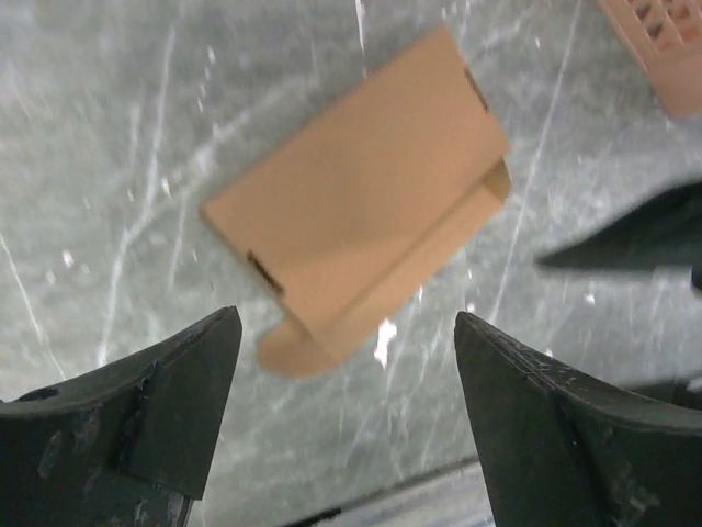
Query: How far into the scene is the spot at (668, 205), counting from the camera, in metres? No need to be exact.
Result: 0.19 m from the camera.
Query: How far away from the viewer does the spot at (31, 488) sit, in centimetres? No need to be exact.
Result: I'd say 6 cm.
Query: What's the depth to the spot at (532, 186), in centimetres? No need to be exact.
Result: About 37 cm from the camera.
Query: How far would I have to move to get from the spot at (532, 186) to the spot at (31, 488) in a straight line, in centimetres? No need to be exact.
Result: Around 38 cm, point to point.
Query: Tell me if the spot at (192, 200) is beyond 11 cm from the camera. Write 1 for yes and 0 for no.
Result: 1
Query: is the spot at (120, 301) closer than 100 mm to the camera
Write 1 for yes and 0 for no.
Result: 0
